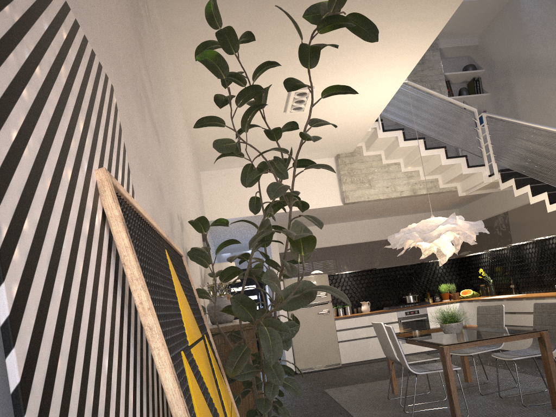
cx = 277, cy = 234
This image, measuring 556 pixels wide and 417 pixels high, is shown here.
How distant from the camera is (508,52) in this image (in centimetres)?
774

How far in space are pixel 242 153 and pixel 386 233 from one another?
7272 millimetres

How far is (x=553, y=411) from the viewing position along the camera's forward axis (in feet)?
14.0

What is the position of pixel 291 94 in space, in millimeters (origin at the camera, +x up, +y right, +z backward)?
(1544, 152, -5293)

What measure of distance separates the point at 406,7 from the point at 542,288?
18.0 ft

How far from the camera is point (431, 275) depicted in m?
9.76

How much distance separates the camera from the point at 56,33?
37.5 inches

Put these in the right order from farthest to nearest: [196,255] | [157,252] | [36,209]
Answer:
[196,255] > [157,252] > [36,209]

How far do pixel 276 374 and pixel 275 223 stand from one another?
6.46 meters

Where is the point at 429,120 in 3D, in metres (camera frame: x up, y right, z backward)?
(1.68, 2.24, -7.08)

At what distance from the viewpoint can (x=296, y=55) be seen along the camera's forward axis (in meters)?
4.54

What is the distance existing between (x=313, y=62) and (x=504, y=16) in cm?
690

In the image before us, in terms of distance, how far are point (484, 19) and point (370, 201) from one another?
363 centimetres

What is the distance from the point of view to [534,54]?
715 centimetres

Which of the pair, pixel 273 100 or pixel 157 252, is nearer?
pixel 157 252

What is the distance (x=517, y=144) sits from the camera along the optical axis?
6.28m

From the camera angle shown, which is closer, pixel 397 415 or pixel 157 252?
pixel 157 252

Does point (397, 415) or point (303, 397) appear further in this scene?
point (303, 397)

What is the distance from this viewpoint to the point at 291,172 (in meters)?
7.90

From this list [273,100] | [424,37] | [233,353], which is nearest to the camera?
[233,353]

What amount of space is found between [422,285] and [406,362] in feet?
17.9

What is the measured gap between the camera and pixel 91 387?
27.3 inches

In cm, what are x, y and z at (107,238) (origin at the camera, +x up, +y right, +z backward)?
(-1, -35, -100)
